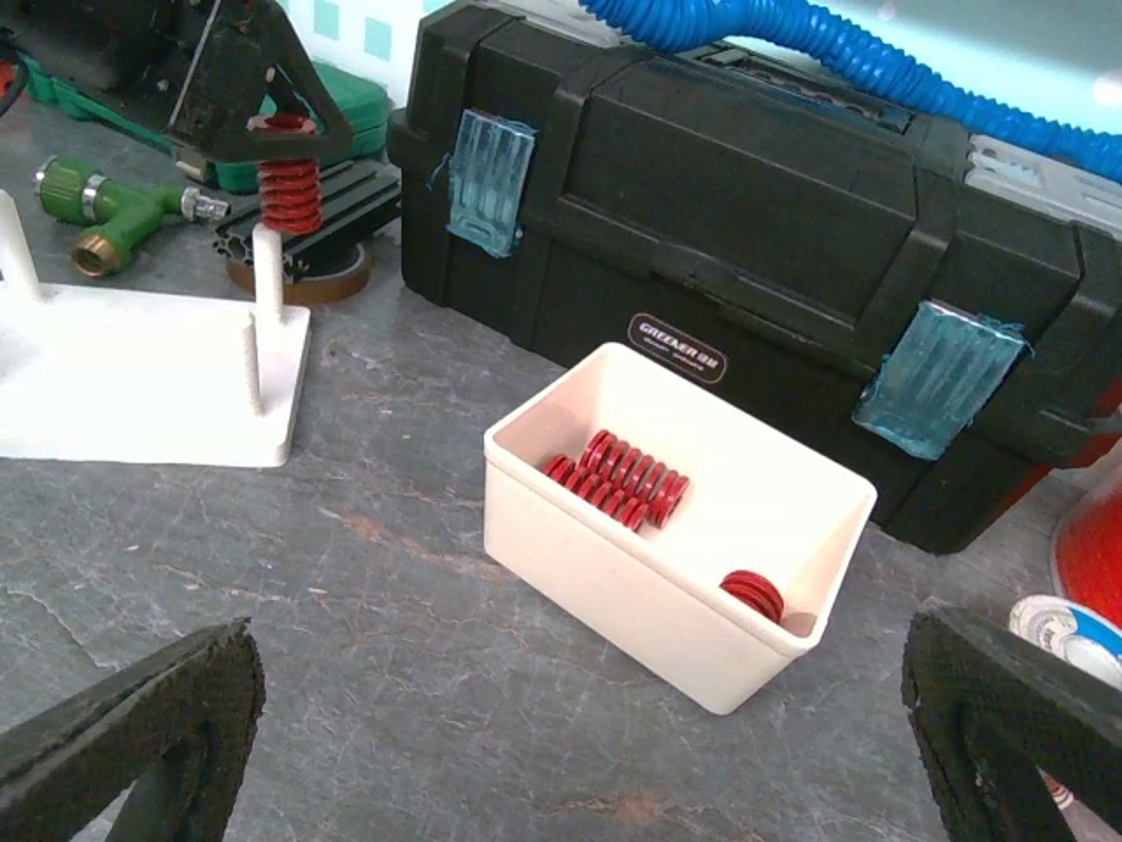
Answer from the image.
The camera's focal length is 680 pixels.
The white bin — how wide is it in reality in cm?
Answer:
14.3 cm
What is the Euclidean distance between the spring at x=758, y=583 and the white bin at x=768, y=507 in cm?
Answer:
4.7 cm
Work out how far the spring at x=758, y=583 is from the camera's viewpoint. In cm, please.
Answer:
29.6 cm
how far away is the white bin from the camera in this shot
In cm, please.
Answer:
33.0 cm
